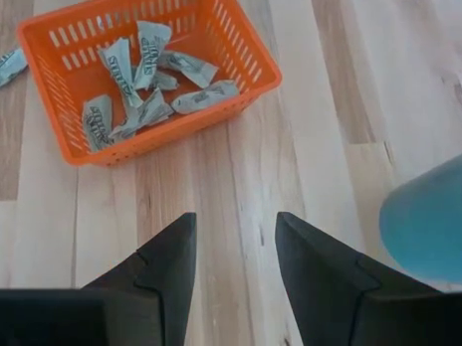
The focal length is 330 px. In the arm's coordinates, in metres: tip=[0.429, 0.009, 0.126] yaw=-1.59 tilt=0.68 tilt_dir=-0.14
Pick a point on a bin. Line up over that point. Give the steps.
Bin: pixel (148, 73)
Spot straight below the gripper: (204, 251)
Offset right in the picture ≈ -0.046 m
Offset up in the picture ≈ 0.132 m
Picture right, in the arm's axes = (cos(yaw), sin(yaw)) = (cos(-1.59), sin(-1.59)) = (-0.019, -1.000)
Picture up, in the arm's axes = (-sin(yaw), cos(yaw)) = (1.000, -0.019)
Move = offset right × picture right + offset up × picture up = -0.046 × (-0.019, -1.000) + 0.132 × (1.000, -0.019) = (0.133, 0.043) m
Goal = tip + move = (0.429, 0.009) + (0.133, 0.043) = (0.562, 0.052) m
Distance to move = √(0.133² + 0.043²) = 0.140 m
Lined up to begin with (within 0.02 m)? 0.140 ≥ 0.02, so no
